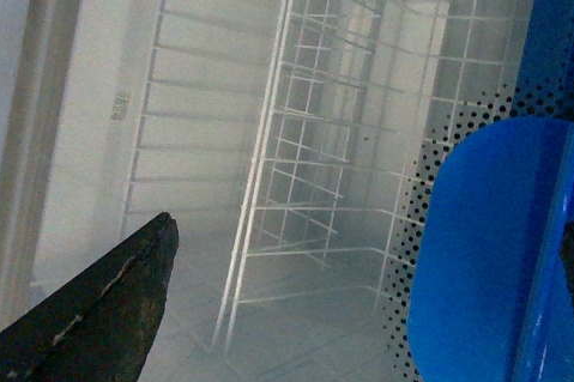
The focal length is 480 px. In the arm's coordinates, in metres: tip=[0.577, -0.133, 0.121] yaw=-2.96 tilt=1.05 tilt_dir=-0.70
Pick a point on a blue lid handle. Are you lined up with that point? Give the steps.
Blue lid handle: pixel (503, 256)
Spot straight below the gripper: (443, 234)
Error right in the picture ≈ 0.015 m
Error up in the picture ≈ -0.005 m
Picture right, in the arm's axes = (cos(yaw), sin(yaw)) = (cos(-2.96), sin(-2.96)) = (-0.984, -0.181)
Picture up, in the arm's axes = (-sin(yaw), cos(yaw)) = (0.181, -0.984)
Move = error right × picture right + error up × picture up = 0.015 × (-0.984, -0.181) + (-0.005) × (0.181, -0.984) = (-0.016, 0.002) m
Goal = tip + move = (0.577, -0.133) + (-0.016, 0.002) = (0.561, -0.131) m
Length of the move = √((-0.016)² + 0.002²) = 0.016 m
Lined up (within 0.02 m)? 0.016 < 0.02, so yes
